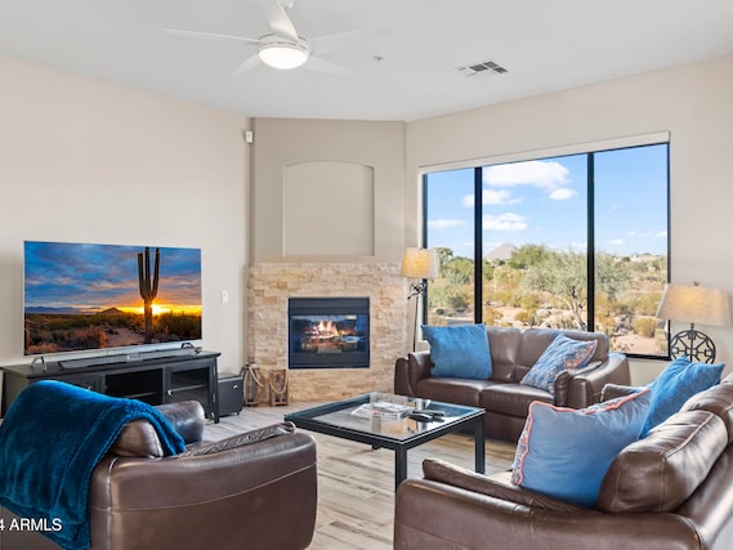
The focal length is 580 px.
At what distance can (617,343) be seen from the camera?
5019 mm

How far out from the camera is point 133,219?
5298mm

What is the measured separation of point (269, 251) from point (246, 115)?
1454mm

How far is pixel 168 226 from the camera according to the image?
5550 millimetres

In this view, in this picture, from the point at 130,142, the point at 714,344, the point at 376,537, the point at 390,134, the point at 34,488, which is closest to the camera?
the point at 34,488

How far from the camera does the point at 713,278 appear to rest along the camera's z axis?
4443mm

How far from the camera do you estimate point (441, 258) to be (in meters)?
6.20

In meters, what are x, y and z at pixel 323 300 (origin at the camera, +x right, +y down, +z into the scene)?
(-0.45, 0.28, 6.21)

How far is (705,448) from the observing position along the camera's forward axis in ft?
5.55

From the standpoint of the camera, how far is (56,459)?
2.02 m

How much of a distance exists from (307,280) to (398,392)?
5.85 feet

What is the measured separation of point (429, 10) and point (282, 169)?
291cm

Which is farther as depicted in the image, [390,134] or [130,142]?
[390,134]

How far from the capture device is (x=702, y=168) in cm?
451

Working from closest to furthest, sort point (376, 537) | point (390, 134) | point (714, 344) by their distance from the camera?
point (376, 537)
point (714, 344)
point (390, 134)

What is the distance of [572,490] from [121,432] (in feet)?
4.87

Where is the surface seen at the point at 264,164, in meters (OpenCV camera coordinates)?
(-1.09, -1.18, 6.22)

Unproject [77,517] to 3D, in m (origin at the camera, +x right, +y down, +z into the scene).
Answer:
(-0.95, 0.80, 1.94)

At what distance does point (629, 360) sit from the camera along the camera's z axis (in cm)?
491

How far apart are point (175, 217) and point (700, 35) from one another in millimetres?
4610

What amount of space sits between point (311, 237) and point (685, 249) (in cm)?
360

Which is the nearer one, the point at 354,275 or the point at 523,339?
the point at 523,339

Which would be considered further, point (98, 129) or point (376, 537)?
point (98, 129)
